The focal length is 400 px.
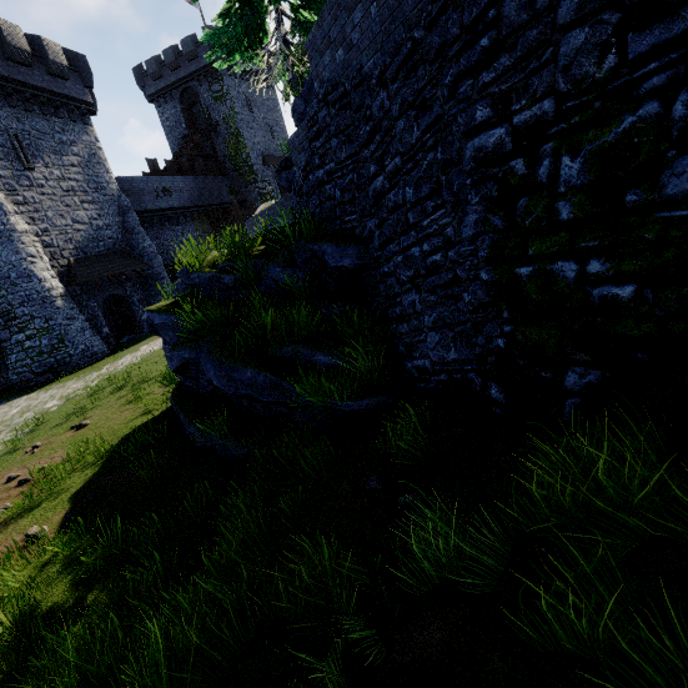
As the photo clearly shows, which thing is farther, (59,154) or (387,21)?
(59,154)

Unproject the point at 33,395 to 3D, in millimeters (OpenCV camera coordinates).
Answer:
(-13277, 2140, 17595)

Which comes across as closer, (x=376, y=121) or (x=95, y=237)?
(x=376, y=121)

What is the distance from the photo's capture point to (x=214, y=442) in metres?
8.28

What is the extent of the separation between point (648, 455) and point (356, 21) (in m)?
6.97

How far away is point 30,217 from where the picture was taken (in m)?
20.4

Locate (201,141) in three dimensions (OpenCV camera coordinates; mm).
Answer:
(-14334, -20609, 40286)

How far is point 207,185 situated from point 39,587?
3813 cm

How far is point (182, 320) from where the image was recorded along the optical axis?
863 centimetres

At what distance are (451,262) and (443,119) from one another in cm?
173

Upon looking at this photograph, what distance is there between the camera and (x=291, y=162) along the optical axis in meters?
14.0

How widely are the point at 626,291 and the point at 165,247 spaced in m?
35.0

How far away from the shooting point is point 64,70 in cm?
2304

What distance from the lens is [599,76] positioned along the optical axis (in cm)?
299

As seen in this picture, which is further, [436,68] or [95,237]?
[95,237]

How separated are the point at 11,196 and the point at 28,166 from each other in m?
2.14

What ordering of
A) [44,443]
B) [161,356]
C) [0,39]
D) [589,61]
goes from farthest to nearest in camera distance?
[0,39] > [161,356] > [44,443] > [589,61]

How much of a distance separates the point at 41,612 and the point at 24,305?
60.5 ft

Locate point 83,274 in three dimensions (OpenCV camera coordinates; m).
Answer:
(-14.09, -3.85, 21.96)

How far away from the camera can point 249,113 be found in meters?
42.0

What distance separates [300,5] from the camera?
11131 mm

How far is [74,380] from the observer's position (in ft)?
59.9

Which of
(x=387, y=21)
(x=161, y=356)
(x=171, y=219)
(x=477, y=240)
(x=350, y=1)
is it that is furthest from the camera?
(x=171, y=219)
